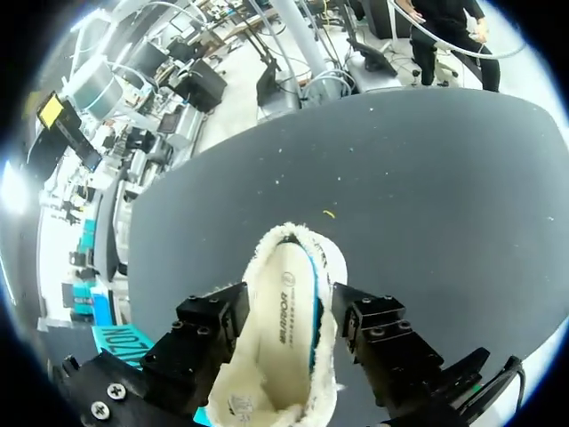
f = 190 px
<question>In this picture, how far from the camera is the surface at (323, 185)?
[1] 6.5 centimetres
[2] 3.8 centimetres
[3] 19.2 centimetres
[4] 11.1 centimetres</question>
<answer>[3] 19.2 centimetres</answer>
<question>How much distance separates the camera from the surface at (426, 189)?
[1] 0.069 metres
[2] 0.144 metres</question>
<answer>[2] 0.144 metres</answer>
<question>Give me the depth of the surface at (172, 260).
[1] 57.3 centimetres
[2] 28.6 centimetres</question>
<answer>[2] 28.6 centimetres</answer>
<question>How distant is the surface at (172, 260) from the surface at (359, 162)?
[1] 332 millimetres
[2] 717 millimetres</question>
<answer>[1] 332 millimetres</answer>
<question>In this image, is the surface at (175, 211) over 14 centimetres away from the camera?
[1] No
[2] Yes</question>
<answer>[2] Yes</answer>
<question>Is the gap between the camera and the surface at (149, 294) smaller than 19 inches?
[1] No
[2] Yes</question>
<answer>[2] Yes</answer>
